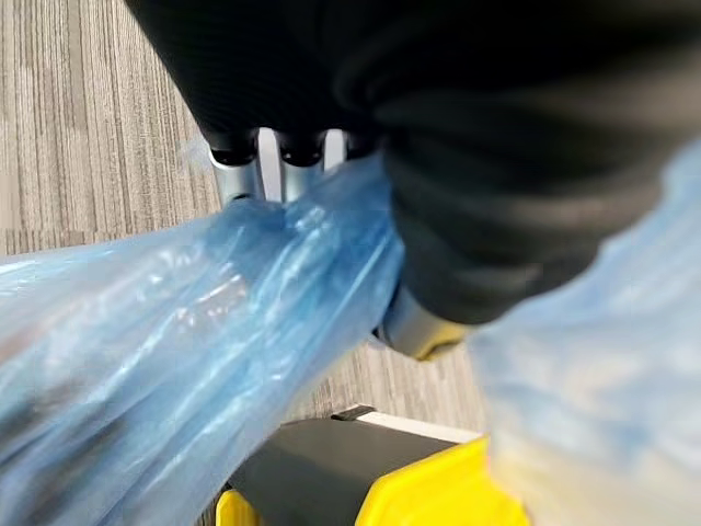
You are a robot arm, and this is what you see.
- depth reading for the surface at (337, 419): 72.6 cm
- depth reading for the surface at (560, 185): 5.1 cm
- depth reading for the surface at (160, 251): 11.5 cm
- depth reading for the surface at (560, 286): 7.7 cm
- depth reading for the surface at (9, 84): 48.1 cm
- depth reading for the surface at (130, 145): 57.2 cm
